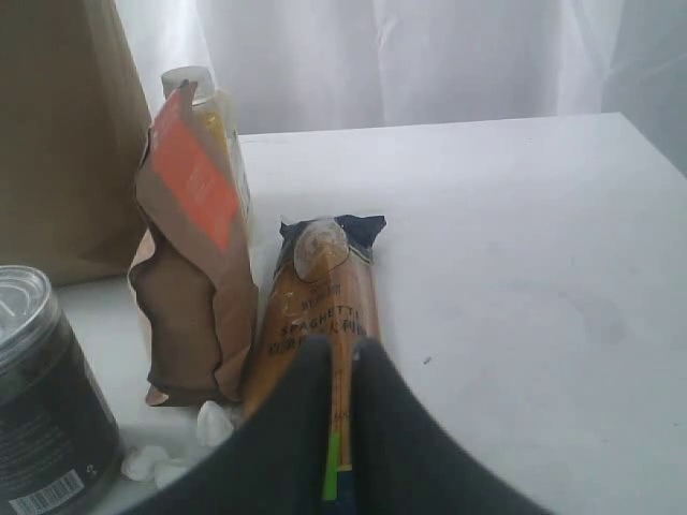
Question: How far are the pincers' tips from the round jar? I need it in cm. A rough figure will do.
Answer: 21 cm.

